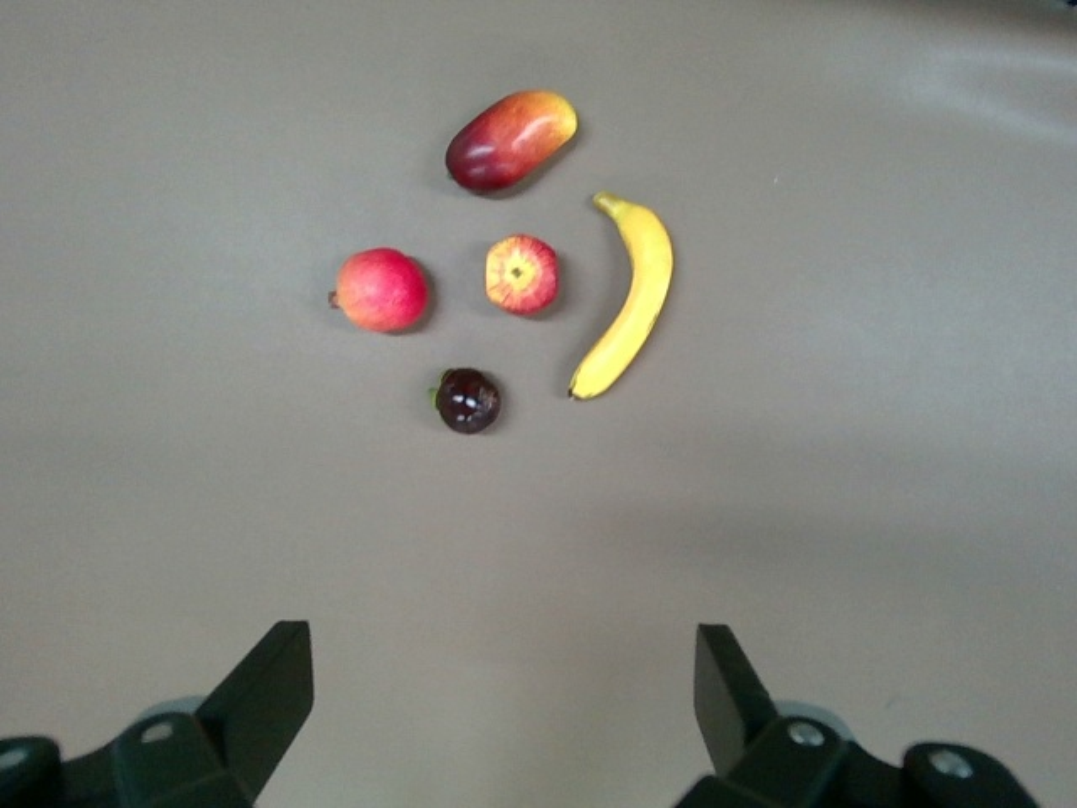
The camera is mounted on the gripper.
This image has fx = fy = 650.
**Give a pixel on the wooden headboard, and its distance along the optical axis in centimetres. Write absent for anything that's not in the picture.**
absent

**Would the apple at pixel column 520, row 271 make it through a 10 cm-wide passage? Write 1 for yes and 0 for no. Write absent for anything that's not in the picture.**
1

